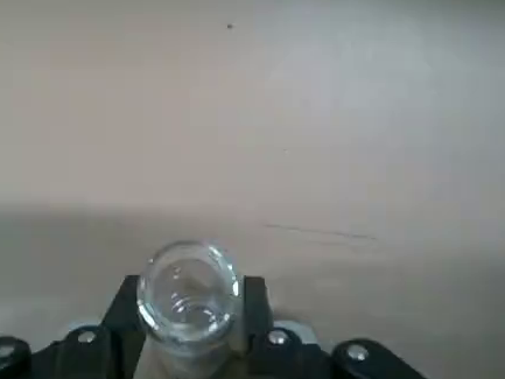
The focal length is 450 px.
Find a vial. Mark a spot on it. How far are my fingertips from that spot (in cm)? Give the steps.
Where the fingertips would meet: pixel (196, 297), depth ≈ 15.6 cm
Vial: pixel (188, 285), depth ≈ 12.3 cm
Forward = object depth - fingertip depth = 12.3 - 15.6 = -3.3 cm
Right of the fingertips ≈ 0.0 cm
Down from the fingertips ≈ -1.4 cm
Straight-line distance = √(forward² + right² + down²) = √((-3.3)² + 0.0² + (-1.4)²) = 3.6 cm
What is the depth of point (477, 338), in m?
0.17
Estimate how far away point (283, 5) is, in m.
0.26
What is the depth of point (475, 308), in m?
0.17
